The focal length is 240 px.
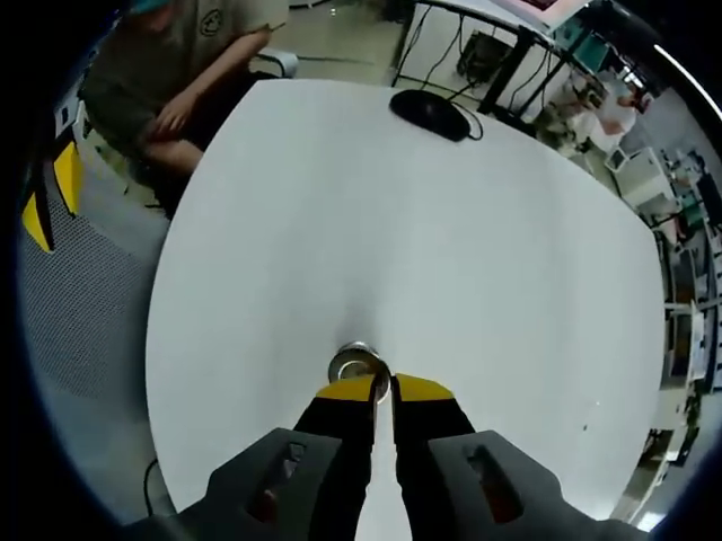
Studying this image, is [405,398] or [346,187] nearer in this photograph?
[405,398]

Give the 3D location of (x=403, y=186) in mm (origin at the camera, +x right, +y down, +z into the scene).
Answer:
(27, -89, 244)

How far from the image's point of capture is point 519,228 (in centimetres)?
25.7

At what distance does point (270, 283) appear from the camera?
7.84 inches

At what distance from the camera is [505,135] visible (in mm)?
304

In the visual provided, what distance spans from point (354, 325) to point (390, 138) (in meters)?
0.220

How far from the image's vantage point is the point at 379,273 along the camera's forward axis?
216 millimetres

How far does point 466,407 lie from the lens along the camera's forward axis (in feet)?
0.640

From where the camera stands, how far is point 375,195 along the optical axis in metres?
0.236

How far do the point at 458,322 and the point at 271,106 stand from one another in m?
0.362

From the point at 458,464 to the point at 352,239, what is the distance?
0.653 feet

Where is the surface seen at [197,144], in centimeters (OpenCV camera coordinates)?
(-44.0, -30.7, 40.0)

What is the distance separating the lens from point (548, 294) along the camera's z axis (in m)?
0.241

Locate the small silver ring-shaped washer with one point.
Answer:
(359,366)

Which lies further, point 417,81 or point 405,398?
point 417,81

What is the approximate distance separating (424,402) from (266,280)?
174mm

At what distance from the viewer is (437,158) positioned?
0.263 meters

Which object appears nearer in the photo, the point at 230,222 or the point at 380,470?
the point at 380,470
